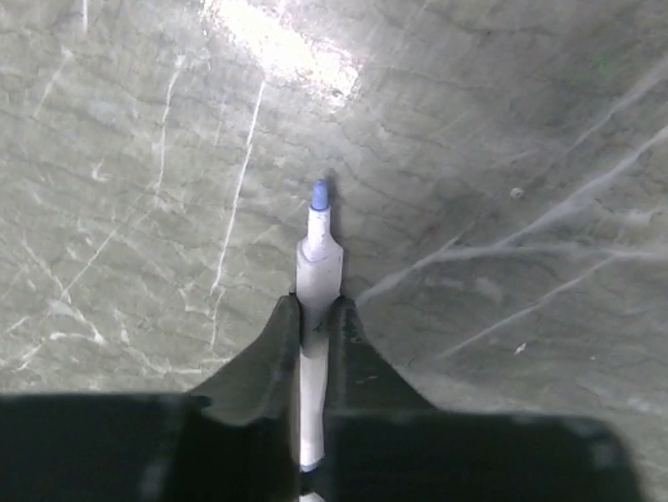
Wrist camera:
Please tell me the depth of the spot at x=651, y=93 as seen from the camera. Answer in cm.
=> 10.3 cm
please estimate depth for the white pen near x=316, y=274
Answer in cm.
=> 14.2 cm
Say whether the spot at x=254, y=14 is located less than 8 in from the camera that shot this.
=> Yes
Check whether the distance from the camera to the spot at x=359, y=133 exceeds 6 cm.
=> Yes
